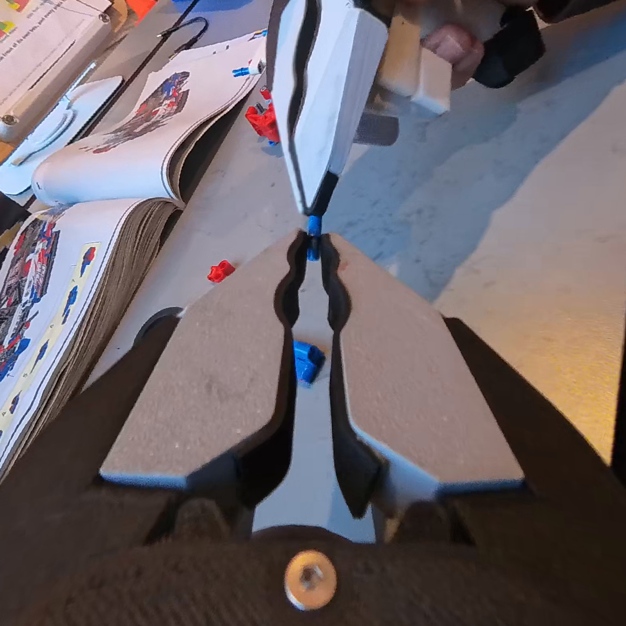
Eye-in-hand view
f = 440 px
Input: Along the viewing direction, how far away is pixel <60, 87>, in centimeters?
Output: 48.9
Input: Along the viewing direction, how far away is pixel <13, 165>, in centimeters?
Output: 60.8
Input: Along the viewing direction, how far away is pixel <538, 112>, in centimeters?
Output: 22.4
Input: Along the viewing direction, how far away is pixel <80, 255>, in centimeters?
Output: 31.9
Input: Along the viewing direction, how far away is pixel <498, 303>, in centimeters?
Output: 18.5
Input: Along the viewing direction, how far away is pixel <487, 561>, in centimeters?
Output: 5.4
